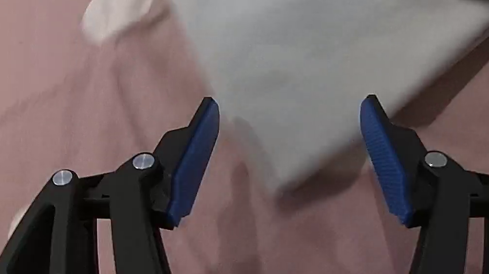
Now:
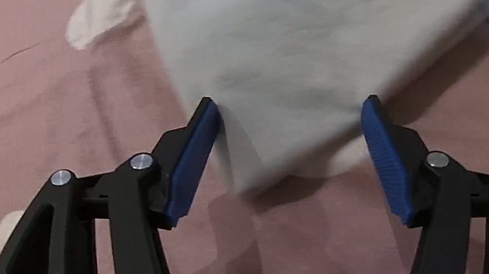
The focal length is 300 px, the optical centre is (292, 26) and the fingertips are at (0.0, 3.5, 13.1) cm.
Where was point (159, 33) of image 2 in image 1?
[185, 29]
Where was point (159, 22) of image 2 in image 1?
[185, 18]
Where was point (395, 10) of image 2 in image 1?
[413, 25]
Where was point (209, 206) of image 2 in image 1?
[219, 206]
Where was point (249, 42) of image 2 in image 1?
[272, 44]
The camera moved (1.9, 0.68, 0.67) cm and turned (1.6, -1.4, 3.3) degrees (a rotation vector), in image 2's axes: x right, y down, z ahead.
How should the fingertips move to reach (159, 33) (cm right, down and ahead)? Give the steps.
In image 1: (185, 29)
Lens distortion: too large to triangulate
Depth ≈ 14.9 cm
Right of the camera ≈ -7.1 cm
Down from the camera ≈ 0.4 cm
Offset = (right, down, depth) - fingertips = (-7.1, 0.4, 14.9) - (0.0, 3.5, 13.1) = (-7.1, -3.1, 1.8) cm
Would closing now pinch that exact spot? no
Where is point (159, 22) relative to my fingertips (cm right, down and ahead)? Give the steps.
In image 1: (185, 18)
Lens distortion: too large to triangulate
Depth ≈ 15.4 cm
Right of the camera ≈ -7.3 cm
Down from the camera ≈ -0.2 cm
Offset = (right, down, depth) - fingertips = (-7.3, -0.2, 15.4) - (0.0, 3.5, 13.1) = (-7.3, -3.7, 2.3) cm
Would closing now pinch that exact spot? no
